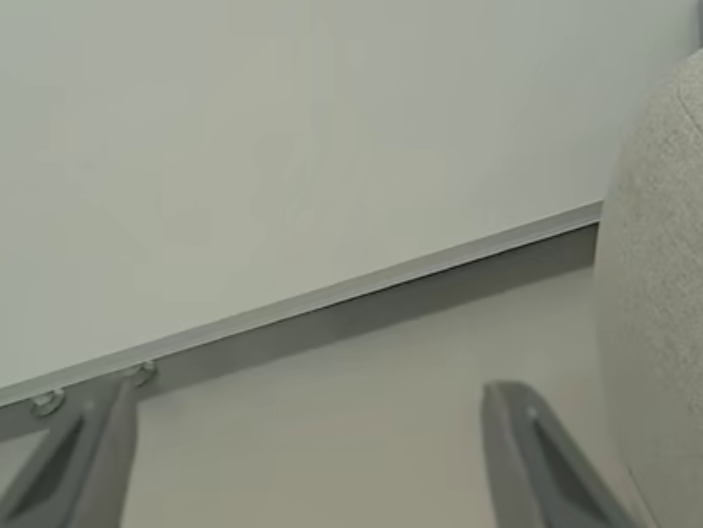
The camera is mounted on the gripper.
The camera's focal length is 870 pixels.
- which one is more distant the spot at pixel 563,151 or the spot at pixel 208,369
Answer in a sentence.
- Out of the spot at pixel 563,151 and the spot at pixel 208,369, the one further from the camera is the spot at pixel 208,369.
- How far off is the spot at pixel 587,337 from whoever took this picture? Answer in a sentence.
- From where the picture was taken, the spot at pixel 587,337 is about 72.0 centimeters away.
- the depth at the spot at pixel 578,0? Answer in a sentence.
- The camera sees the spot at pixel 578,0 at a depth of 63.2 centimeters.
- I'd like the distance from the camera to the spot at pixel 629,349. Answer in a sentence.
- The spot at pixel 629,349 has a depth from the camera of 39.0 centimeters.
